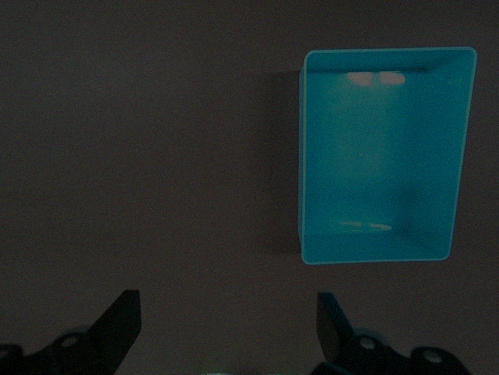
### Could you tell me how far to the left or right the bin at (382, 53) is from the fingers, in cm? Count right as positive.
+20

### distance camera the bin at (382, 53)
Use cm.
42

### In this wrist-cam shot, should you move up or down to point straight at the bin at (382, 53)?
up

